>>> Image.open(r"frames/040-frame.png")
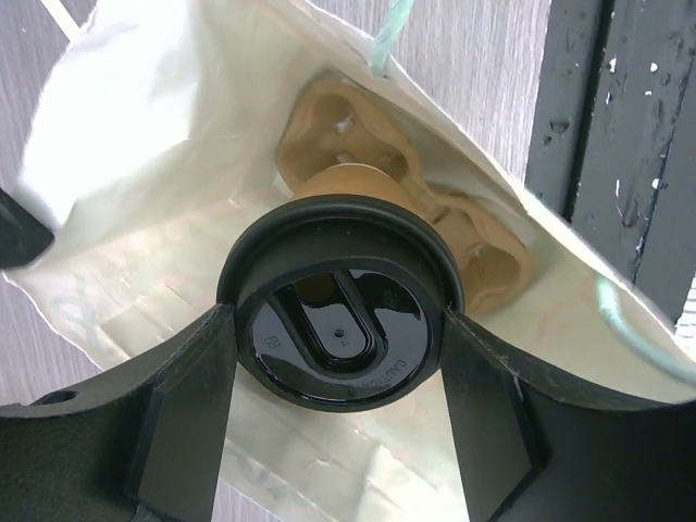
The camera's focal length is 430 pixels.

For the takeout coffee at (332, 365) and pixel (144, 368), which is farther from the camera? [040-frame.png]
The takeout coffee at (332, 365)
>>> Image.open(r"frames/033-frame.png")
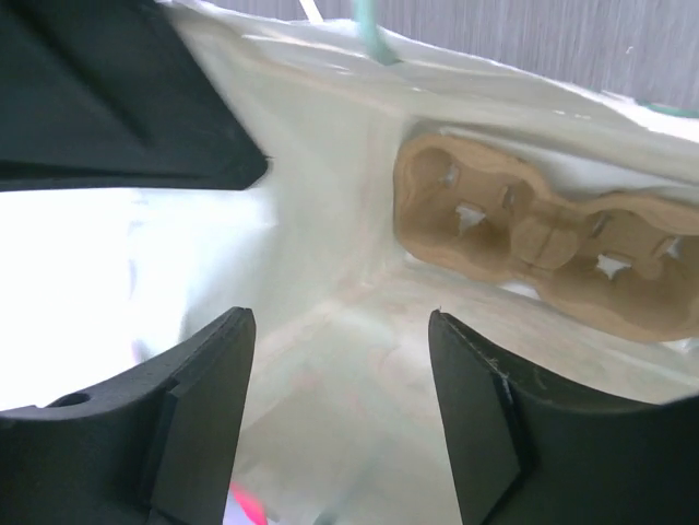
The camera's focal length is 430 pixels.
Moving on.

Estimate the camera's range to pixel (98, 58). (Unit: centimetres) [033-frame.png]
9.2 centimetres
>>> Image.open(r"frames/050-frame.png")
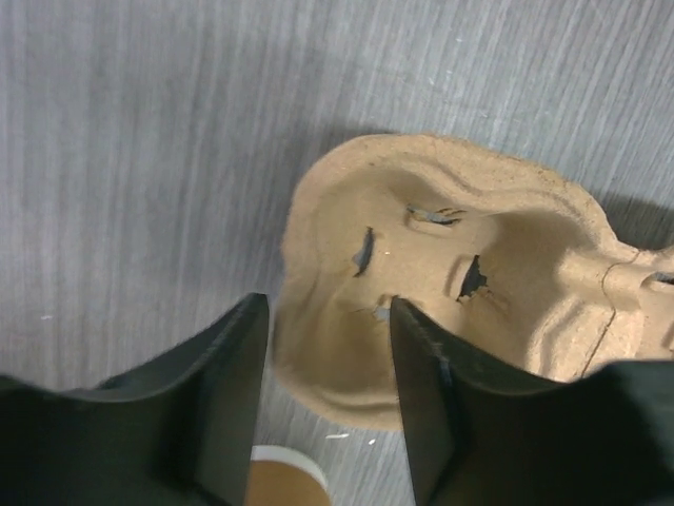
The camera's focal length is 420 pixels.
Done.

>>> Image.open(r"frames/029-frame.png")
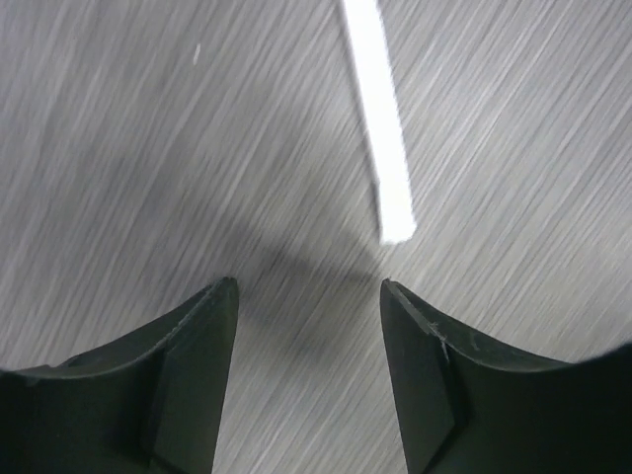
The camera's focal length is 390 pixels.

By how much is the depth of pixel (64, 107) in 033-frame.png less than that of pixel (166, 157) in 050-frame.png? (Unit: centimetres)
6.6 centimetres
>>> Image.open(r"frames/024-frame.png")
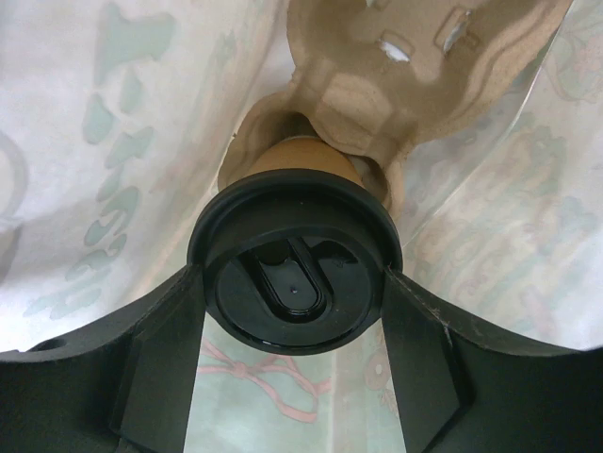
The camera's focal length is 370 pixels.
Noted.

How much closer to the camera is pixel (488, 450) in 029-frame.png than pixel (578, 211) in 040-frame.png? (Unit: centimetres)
28.7 centimetres
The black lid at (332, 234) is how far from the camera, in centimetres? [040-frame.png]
13.2 centimetres
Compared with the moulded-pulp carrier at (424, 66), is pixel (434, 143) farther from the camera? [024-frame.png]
Yep
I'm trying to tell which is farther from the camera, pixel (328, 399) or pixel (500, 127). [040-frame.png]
Pixel (500, 127)
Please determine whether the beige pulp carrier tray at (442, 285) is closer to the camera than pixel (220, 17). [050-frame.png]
Nope
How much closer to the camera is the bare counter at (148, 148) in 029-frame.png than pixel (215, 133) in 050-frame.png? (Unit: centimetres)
2.1 centimetres
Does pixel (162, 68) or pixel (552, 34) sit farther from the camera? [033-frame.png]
Pixel (552, 34)
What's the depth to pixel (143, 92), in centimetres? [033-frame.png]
10.1 centimetres
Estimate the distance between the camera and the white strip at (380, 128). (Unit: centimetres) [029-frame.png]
14.4 centimetres
